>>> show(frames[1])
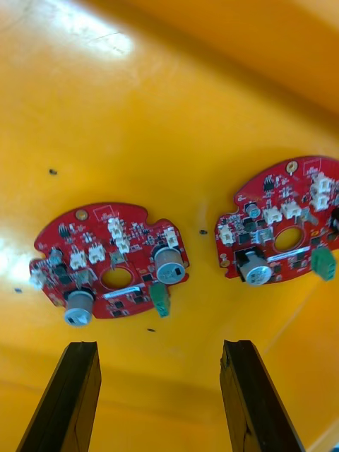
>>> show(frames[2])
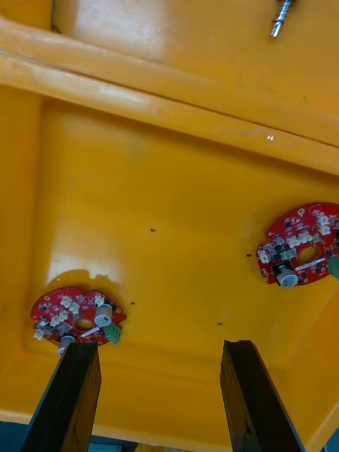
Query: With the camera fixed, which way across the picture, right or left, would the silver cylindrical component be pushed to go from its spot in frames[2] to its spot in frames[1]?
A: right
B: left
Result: A: right
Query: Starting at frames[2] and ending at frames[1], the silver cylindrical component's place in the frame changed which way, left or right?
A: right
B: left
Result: A: right
